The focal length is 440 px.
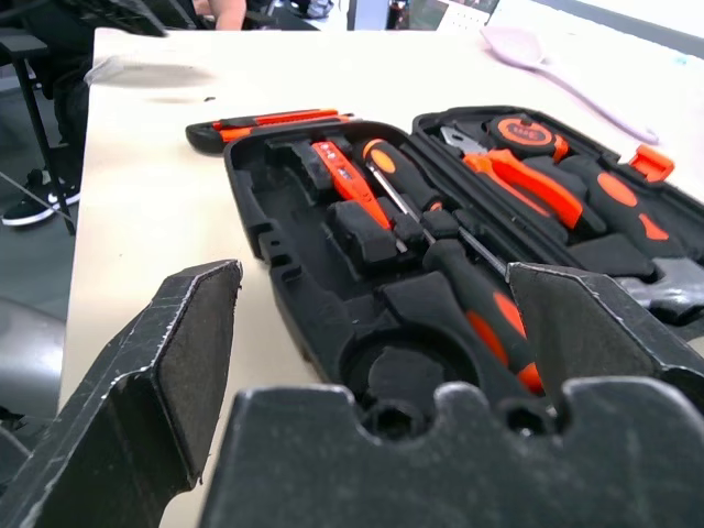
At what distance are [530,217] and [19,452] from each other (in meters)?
0.412

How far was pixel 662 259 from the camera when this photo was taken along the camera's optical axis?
0.813 feet

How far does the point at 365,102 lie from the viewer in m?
0.425

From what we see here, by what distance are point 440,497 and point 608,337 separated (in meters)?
0.041

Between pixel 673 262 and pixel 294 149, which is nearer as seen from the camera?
pixel 673 262

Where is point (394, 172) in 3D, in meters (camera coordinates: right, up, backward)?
(0.032, 0.061, -0.296)

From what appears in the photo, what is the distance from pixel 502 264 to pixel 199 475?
20.5cm

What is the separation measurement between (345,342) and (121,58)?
437 millimetres

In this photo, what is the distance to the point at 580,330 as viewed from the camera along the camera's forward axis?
7.3 centimetres

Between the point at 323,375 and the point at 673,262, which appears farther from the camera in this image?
the point at 673,262

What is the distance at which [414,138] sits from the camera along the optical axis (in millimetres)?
331

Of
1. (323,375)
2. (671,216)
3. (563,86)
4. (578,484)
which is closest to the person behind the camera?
(578,484)

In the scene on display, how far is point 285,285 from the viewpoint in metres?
0.204

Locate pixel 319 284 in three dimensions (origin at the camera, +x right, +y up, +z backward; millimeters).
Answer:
(-14, -11, -228)

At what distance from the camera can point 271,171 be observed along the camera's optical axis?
1.000ft

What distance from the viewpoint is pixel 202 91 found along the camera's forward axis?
41.5cm

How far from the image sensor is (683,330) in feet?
0.726

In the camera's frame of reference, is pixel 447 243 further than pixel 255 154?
No

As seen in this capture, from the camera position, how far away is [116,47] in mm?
476

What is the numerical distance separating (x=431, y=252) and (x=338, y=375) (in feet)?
0.304

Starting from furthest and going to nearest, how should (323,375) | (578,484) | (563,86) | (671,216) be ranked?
(563,86)
(671,216)
(323,375)
(578,484)

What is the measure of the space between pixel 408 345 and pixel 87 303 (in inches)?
6.27

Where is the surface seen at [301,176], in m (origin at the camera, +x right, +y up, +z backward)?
(-0.031, 0.059, -0.298)
